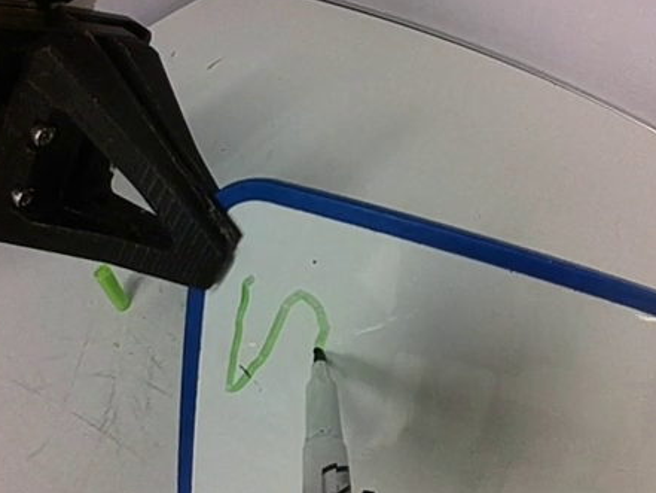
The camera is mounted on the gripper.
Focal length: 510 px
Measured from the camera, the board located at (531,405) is 12.2 centimeters away.
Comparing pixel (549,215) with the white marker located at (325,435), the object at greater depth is pixel (549,215).
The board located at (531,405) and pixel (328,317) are 5.9 centimeters apart.
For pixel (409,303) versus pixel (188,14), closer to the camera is pixel (409,303).
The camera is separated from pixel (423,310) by 12.4 centimeters.
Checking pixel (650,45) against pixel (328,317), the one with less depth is pixel (328,317).
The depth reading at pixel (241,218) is 13.5 centimeters.
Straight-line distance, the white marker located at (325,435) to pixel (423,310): 3.9 centimeters.
